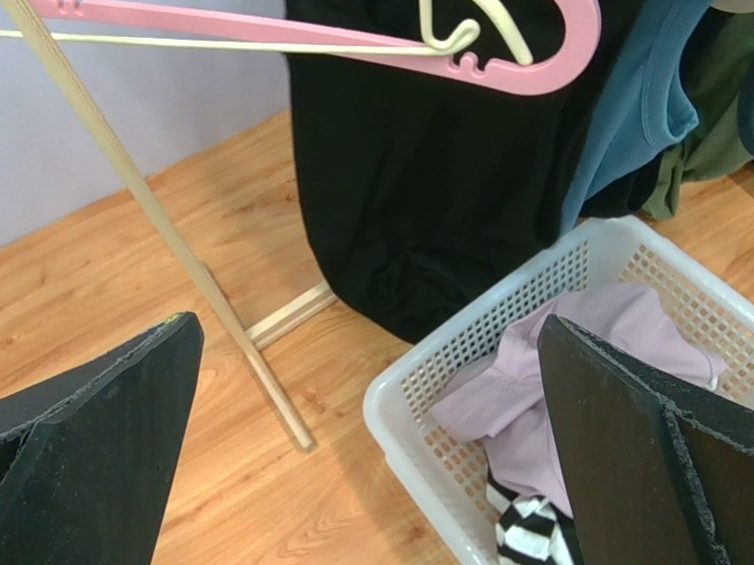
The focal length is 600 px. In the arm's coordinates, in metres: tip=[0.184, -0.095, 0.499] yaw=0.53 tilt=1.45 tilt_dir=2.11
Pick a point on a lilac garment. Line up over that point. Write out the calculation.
Lilac garment: pixel (489, 409)
Spot straight below the gripper: (427, 561)
Gap right in the picture ~ 0.065 m
Gap up in the picture ~ 0.119 m
Picture right, in the arm's axes = (cos(yaw), sin(yaw)) = (cos(0.53), sin(0.53)) = (0.863, 0.506)
Picture up, in the arm's axes = (-sin(yaw), cos(yaw)) = (-0.506, 0.863)
Move = gap right * picture right + gap up * picture up = 0.065 * (0.863, 0.506) + 0.119 * (-0.506, 0.863) = (-0.004, 0.136) m
New position = tip + move = (0.184, -0.095) + (-0.004, 0.136) = (0.180, 0.041) m
Length of the move = sqrt((-0.004)**2 + 0.136**2) = 0.136 m
Lined up already (within 0.02 m)? 0.136 >= 0.02, so no
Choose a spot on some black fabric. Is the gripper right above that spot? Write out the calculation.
Black fabric: pixel (436, 159)
Spot straight below the gripper: (427, 561)
Gap right in the picture ~ 0.027 m
Gap up in the picture ~ 0.321 m
Picture right, in the arm's axes = (cos(yaw), sin(yaw)) = (cos(0.53), sin(0.53)) = (0.863, 0.506)
Picture up, in the arm's axes = (-sin(yaw), cos(yaw)) = (-0.506, 0.863)
Move = gap right * picture right + gap up * picture up = 0.027 * (0.863, 0.506) + 0.321 * (-0.506, 0.863) = (-0.139, 0.291) m
New position = tip + move = (0.184, -0.095) + (-0.139, 0.291) = (0.045, 0.196) m
Length of the move = sqrt((-0.139)**2 + 0.291**2) = 0.322 m
Lined up (within 0.02 m)? 0.322 >= 0.02, so no
